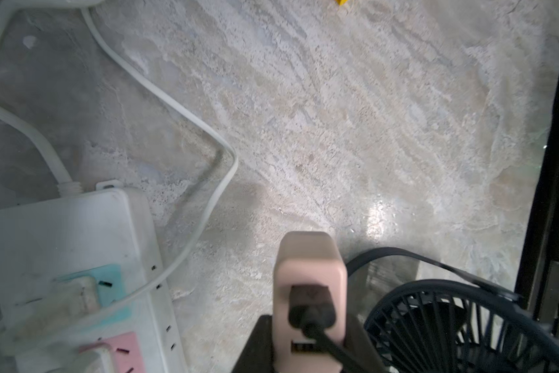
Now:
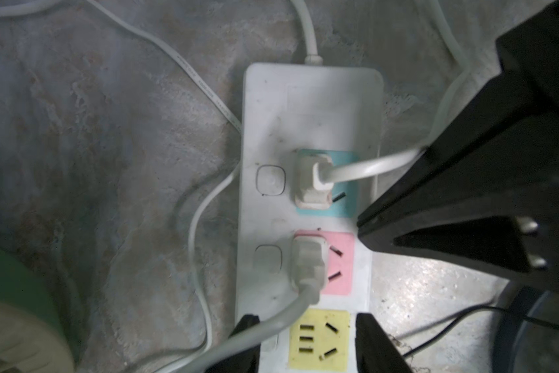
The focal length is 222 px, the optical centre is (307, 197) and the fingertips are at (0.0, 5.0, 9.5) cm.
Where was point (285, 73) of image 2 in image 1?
[21, 216]
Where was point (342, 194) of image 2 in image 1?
[114, 300]
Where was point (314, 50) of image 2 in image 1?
[64, 177]
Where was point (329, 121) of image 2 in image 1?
[81, 245]
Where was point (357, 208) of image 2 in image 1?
[132, 309]
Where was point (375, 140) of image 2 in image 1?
[130, 248]
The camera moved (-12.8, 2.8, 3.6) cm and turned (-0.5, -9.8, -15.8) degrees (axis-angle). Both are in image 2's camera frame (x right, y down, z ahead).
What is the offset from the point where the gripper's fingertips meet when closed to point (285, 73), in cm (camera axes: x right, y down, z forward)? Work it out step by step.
In image 1: (21, 216)
Lens distortion: small
With the camera's turn undone = (21, 216) rotated by (0.5, 9.8, 15.8) degrees = (109, 150)
Shift in x = 109 - 285 = -176 px
Pixels from centre = 109 - 307 = -198 px
Depth = (focal length * move right - pixels from centre * move ahead) / shift = (222 * (-12.8) - (-198) * 3.6) / (-176) = (-2841.6 - (-712.8)) / (-176) = -2128.8 / (-176) = 12.1 cm
Right of the camera ~ -1.2 cm
Down from the camera ~ -6.3 cm
Offset = (right, down, depth) - fingertips = (-1.2, -6.3, 12.1) - (0.0, 5.0, 9.5) = (-1.2, -11.3, 2.6) cm
Would closing now pinch that exact spot? no
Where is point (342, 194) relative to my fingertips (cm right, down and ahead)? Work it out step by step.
In image 1: (114, 300)
Lens distortion: small
With the camera's turn undone = (114, 300) rotated by (0.5, 9.8, 15.8) degrees = (156, 241)
Shift in x = 156 - 342 = -186 px
Pixels from centre = 156 - 307 = -151 px
Depth = (focal length * move right - pixels from centre * move ahead) / shift = (222 * (-12.8) - (-151) * 3.6) / (-186) = (-2841.6 - (-543.6)) / (-186) = -2298 / (-186) = 12.4 cm
Right of the camera = (x - centre x) * depth / focal length = (342 - 307) * 12.4 / 222 = 2.0 cm
Down from the camera = (y - centre y) * depth / focal length = (194 - 197) * 12.4 / 222 = -0.2 cm
Offset = (right, down, depth) - fingertips = (2.0, -0.2, 12.4) - (0.0, 5.0, 9.5) = (2.0, -5.2, 2.9) cm
Would closing now pinch that exact spot? no
